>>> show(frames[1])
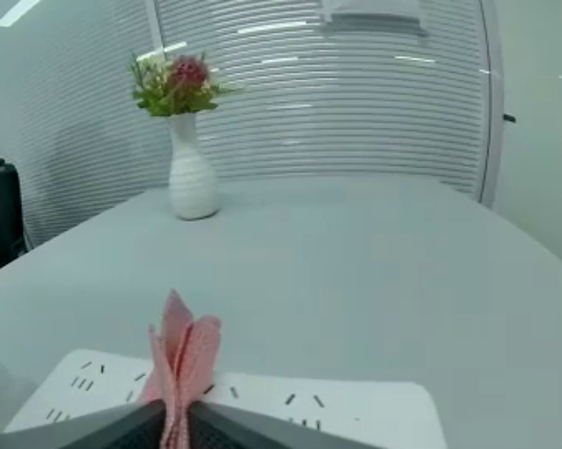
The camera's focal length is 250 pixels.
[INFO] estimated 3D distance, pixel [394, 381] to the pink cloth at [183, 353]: 5.8 inches
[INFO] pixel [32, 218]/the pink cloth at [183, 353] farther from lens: pixel [32, 218]
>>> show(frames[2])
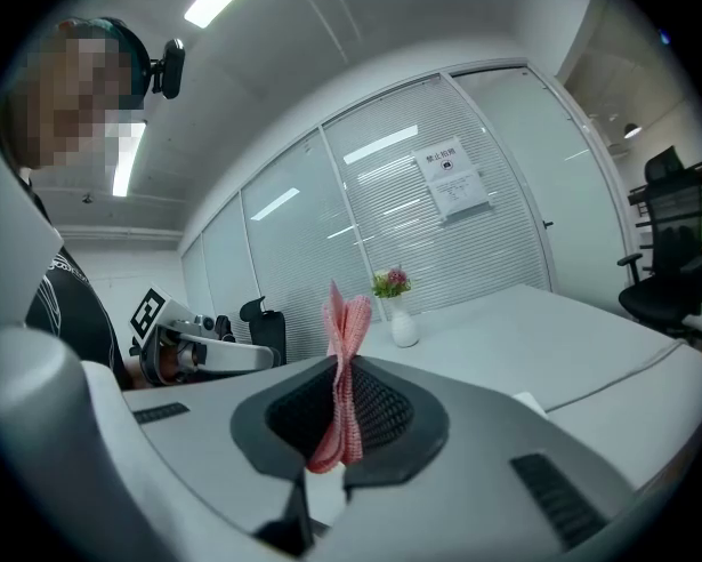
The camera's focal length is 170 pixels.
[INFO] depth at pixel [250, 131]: 62.3 inches
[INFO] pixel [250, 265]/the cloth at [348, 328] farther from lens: pixel [250, 265]
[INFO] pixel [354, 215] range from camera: 46.9 inches
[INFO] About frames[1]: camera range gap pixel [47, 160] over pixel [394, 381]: 29.6 inches
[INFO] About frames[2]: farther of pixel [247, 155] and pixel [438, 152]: pixel [247, 155]
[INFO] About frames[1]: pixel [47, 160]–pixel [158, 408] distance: 56.4 inches
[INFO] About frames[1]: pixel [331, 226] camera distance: 16.9 inches
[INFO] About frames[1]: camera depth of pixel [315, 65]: 32.7 inches
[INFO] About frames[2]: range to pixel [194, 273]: 92.4 inches
